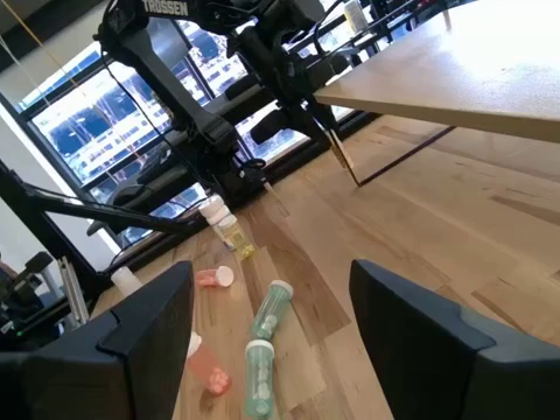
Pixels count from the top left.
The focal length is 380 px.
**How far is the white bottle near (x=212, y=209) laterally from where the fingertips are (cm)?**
left 5.3

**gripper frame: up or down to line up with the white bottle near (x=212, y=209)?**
down

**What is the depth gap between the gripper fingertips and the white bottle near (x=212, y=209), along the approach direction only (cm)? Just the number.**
42.2

